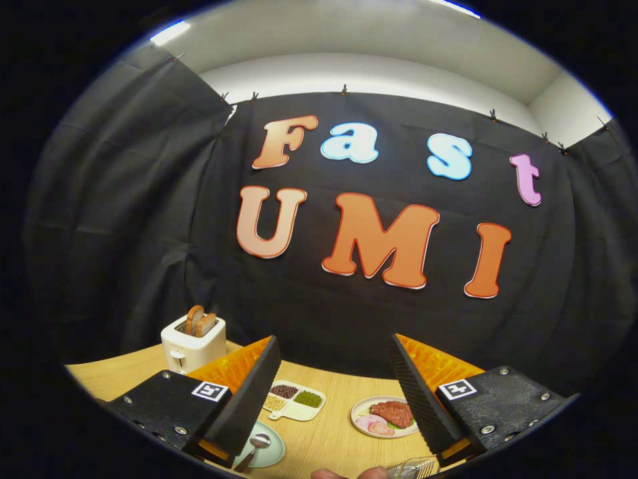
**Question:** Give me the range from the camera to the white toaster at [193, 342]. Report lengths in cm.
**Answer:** about 39.0 centimeters

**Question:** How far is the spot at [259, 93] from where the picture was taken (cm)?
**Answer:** about 112.2 centimeters

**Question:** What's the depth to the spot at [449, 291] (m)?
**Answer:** about 0.668 meters

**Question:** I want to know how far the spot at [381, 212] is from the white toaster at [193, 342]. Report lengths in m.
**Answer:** about 0.749 meters

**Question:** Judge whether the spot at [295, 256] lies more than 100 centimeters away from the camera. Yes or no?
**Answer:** no

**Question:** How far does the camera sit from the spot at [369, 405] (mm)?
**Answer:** about 414 millimeters

